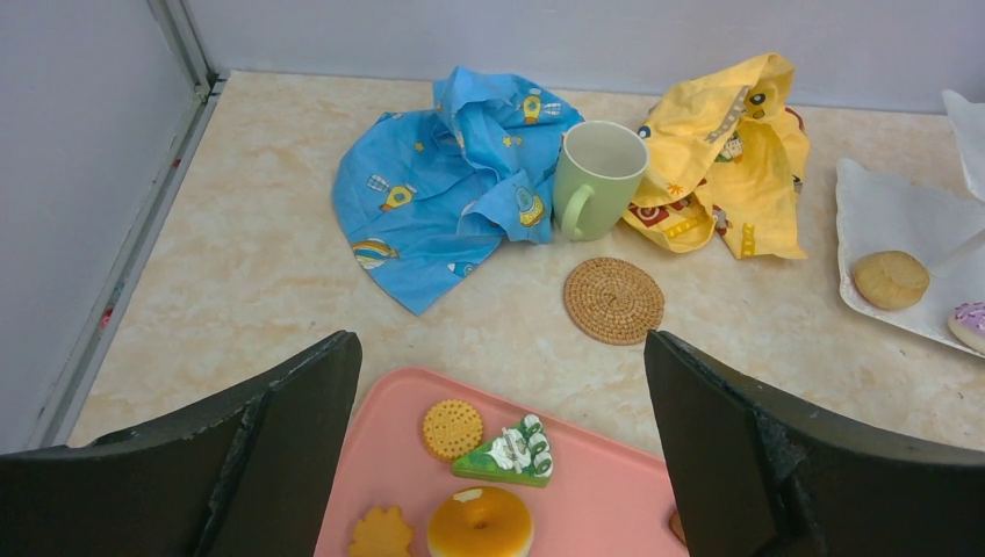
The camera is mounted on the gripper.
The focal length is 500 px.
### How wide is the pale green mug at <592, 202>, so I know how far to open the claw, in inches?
I'd say 2.9 inches.

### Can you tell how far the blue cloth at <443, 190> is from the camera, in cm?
It's roughly 52.9 centimetres from the lens.

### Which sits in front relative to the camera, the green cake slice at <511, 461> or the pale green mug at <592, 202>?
The green cake slice is closer.

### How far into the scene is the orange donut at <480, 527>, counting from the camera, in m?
That's 0.324 metres.

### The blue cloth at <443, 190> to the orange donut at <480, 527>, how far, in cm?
About 33.0 centimetres.

